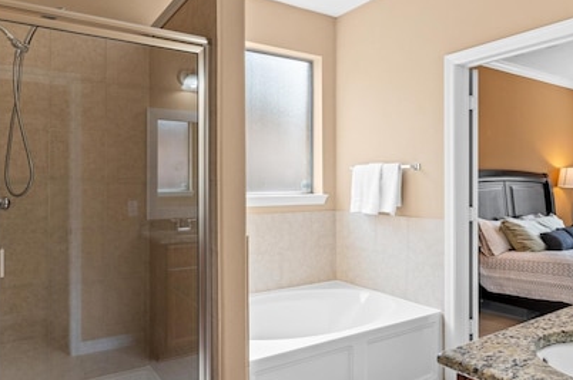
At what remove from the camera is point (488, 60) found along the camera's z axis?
8.64ft

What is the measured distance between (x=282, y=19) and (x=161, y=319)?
235 cm

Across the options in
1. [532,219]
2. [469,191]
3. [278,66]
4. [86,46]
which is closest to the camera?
[86,46]

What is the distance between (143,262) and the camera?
2210 mm

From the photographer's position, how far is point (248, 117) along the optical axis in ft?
11.0

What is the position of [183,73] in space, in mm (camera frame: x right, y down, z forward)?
(-464, -524, 1970)

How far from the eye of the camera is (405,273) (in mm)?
3110

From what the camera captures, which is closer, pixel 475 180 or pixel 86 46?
pixel 86 46

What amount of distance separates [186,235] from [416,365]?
5.51 ft

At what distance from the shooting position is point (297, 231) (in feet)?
11.3

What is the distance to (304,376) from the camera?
2.26 metres

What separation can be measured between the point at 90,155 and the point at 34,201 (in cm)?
32

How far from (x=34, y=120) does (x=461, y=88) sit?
2.37 m

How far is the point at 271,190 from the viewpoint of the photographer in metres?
3.45

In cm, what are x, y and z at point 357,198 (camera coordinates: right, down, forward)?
(52, 6, 333)

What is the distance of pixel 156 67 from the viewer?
6.49 ft

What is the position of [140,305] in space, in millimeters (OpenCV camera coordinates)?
(-737, 579, 2233)

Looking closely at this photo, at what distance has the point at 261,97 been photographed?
11.2 feet

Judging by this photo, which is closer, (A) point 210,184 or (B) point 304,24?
(A) point 210,184

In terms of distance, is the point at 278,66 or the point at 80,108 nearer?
the point at 80,108

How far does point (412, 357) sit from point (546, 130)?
13.1ft

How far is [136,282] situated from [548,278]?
3.29 m

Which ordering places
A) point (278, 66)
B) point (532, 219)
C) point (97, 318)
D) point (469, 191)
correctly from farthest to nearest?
1. point (532, 219)
2. point (278, 66)
3. point (469, 191)
4. point (97, 318)
